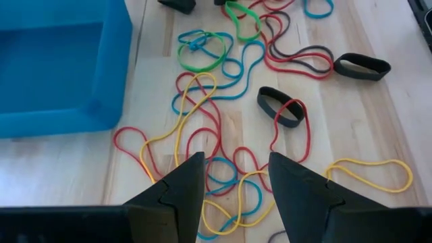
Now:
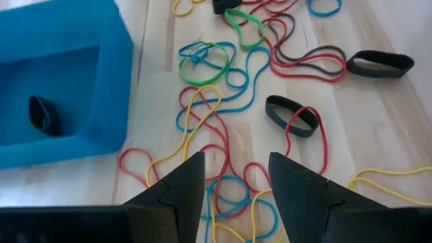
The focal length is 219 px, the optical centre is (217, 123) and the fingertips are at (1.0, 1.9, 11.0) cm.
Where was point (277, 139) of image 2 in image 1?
[266, 128]
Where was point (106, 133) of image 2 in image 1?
[102, 111]
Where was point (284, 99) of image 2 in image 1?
[276, 91]
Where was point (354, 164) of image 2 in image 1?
[332, 154]
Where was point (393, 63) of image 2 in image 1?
[374, 66]
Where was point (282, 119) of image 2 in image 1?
[273, 110]
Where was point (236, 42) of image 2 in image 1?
[234, 34]
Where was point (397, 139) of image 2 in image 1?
[371, 134]
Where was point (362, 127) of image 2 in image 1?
[342, 121]
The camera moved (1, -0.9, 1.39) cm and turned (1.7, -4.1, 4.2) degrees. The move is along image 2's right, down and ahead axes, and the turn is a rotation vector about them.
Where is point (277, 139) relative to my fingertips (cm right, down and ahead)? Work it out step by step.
Match in image 1: (266, 128)
Lens distortion: small
Without the rotation = (266, 128) rotated by (-1.7, 4.1, -4.2) degrees = (283, 130)
Parallax in y = 130 - 139 = -9 px, too small to triangulate
Depth by eye ≈ 21.7 cm
Right of the camera = (x - centre x) × depth / focal length = (277 - 217) × 21.7 / 219 = 5.9 cm
Down from the camera = (y - centre y) × depth / focal length = (139 - 123) × 21.7 / 219 = 1.6 cm
From the fingertips = (right, down, depth) - fingertips = (5.9, 1.6, 21.7) - (1.0, 1.9, 11.0) = (4.9, -0.3, 10.7) cm
Between the fingers? no
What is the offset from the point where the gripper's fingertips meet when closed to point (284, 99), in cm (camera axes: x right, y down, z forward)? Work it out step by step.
Match in image 1: (276, 91)
Lens distortion: small
Without the rotation = (276, 91) rotated by (-1.7, 4.1, -4.2) degrees = (291, 92)
Parallax in x = 291 - 284 = 7 px, too small to triangulate
Depth by eye ≈ 21.7 cm
Right of the camera = (x - centre x) × depth / focal length = (284 - 217) × 21.7 / 219 = 6.6 cm
Down from the camera = (y - centre y) × depth / focal length = (99 - 123) × 21.7 / 219 = -2.4 cm
From the fingertips = (right, down, depth) - fingertips = (6.6, -2.4, 21.7) - (1.0, 1.9, 11.0) = (5.6, -4.3, 10.7) cm
Between the fingers? no
